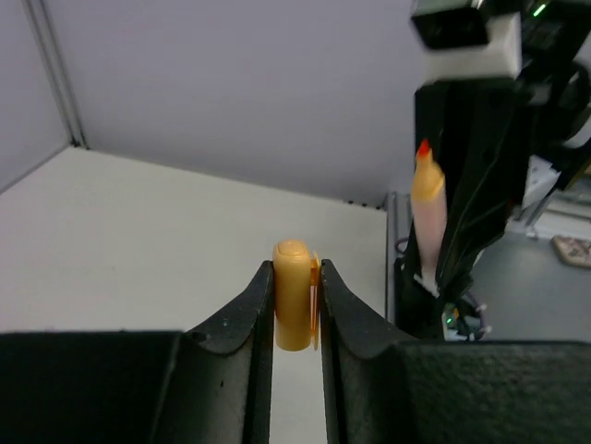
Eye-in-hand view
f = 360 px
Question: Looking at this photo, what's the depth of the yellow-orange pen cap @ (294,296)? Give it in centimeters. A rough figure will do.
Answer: About 14cm from the camera.

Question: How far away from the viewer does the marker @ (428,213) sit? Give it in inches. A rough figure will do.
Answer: Roughly 8in.

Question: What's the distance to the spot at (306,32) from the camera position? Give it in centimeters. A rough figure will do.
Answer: The camera is 62cm from the spot at (306,32).

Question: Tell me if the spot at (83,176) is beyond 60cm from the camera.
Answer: yes

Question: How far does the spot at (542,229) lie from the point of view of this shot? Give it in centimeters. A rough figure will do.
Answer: Roughly 75cm from the viewpoint.

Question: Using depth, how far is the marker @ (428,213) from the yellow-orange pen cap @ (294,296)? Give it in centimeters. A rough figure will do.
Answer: Around 10cm, point to point.

